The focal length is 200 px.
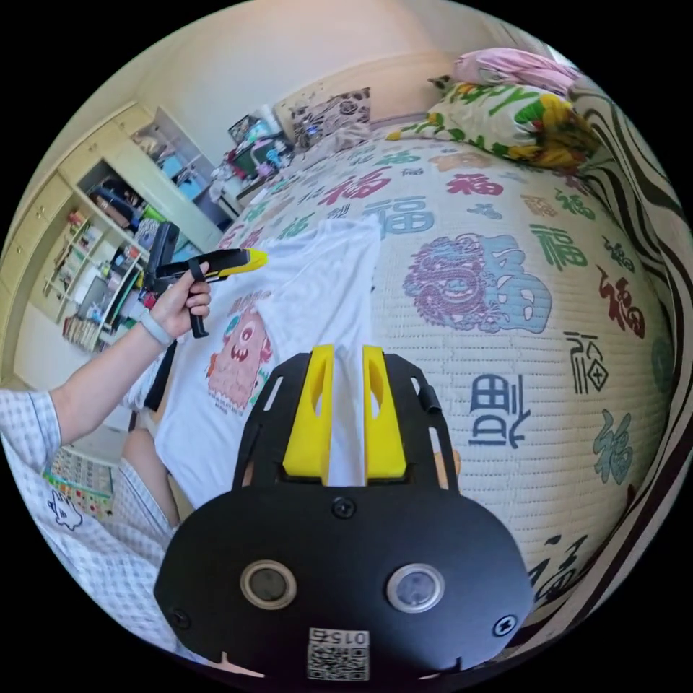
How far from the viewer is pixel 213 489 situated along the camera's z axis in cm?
25.6

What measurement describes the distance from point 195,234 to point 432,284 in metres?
3.042

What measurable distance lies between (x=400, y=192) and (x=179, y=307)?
0.507 meters

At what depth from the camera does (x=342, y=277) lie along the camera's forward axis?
1.044ft

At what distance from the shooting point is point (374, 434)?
6.9 cm

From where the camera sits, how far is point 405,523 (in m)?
0.040

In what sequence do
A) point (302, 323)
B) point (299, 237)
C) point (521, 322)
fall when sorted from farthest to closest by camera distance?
point (299, 237), point (302, 323), point (521, 322)

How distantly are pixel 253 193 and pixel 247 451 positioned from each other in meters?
2.228

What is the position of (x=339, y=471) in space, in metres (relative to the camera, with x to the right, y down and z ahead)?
(-0.006, 0.133, 0.199)

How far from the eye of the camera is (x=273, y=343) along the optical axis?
0.321 meters

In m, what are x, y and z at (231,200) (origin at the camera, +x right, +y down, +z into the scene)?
(-1.224, -1.608, 1.623)

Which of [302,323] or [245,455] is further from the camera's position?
[302,323]

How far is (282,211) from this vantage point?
2.099 feet

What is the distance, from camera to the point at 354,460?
19.9cm

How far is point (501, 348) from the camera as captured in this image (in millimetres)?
181

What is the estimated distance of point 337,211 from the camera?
44.0cm

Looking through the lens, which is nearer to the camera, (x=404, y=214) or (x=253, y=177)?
(x=404, y=214)

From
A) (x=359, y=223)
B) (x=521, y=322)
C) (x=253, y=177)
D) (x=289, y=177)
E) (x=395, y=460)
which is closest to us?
(x=395, y=460)

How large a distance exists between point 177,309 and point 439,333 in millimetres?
372

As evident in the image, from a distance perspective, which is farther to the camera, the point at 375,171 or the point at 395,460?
the point at 375,171

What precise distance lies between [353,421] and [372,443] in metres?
0.159

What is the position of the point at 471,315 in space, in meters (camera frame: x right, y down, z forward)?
(0.147, -0.041, 0.208)

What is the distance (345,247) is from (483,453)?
14.73 inches
